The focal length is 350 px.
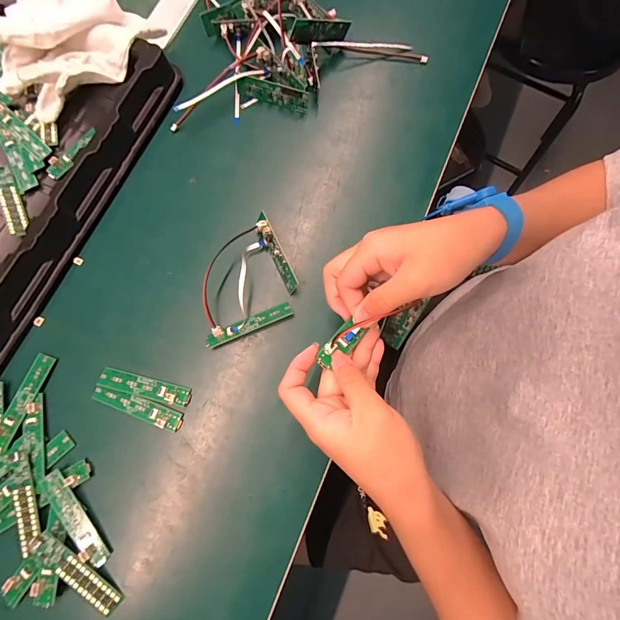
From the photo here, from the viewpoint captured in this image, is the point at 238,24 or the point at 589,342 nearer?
the point at 589,342

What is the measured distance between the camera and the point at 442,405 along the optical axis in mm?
309

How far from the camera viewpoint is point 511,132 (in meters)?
1.219

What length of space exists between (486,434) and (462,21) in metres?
0.461

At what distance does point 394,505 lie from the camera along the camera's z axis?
0.705 ft

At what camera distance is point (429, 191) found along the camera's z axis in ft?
1.170

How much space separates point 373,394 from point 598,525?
12.7 cm

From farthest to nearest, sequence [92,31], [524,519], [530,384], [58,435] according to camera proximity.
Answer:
[92,31], [58,435], [530,384], [524,519]

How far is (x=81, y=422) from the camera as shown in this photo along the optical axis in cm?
31.2

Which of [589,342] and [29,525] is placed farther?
[29,525]

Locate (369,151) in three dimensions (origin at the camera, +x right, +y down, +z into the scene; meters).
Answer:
(0.064, -0.169, 0.368)

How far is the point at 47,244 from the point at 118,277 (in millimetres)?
65

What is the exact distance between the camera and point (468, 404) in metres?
0.278

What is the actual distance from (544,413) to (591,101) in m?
1.736

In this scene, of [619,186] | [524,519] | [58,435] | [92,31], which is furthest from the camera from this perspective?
[92,31]

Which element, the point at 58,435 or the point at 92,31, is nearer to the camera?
the point at 58,435

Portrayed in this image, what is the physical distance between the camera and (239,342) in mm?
325

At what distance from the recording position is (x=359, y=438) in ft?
0.720

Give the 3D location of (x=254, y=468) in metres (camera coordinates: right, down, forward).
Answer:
(-0.049, 0.139, 0.303)

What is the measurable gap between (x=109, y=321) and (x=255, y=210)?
0.179 metres

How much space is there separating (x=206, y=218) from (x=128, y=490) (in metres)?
0.261

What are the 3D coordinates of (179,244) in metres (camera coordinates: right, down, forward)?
(-0.132, -0.066, 0.349)

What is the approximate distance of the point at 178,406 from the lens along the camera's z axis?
0.311 m
